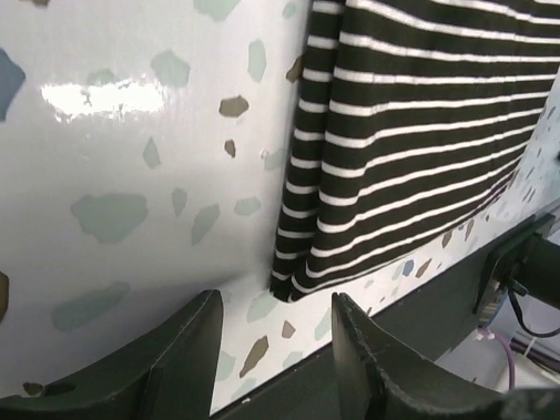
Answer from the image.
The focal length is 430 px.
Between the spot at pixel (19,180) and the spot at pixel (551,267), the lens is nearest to the spot at pixel (19,180).
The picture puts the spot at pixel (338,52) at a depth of 5.0 inches.
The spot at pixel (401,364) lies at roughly 3.2 inches from the camera.
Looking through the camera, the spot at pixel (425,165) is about 7.4 inches away.
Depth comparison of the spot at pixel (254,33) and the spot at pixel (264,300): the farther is the spot at pixel (264,300).
